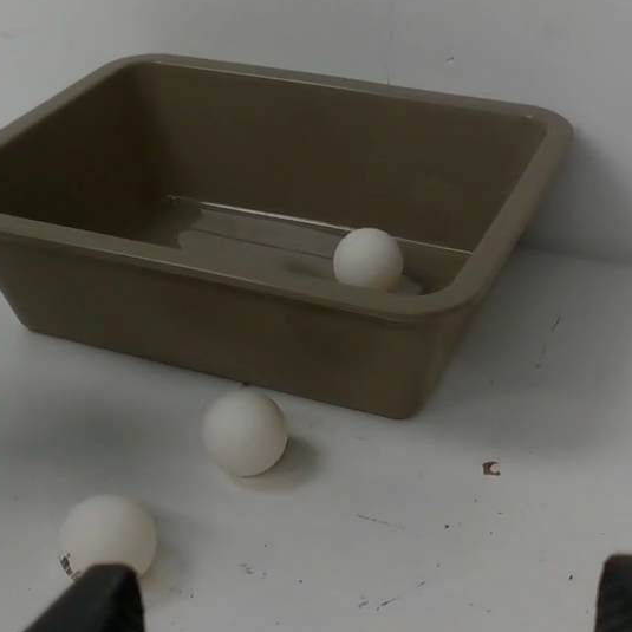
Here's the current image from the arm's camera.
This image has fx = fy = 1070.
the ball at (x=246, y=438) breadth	4 cm
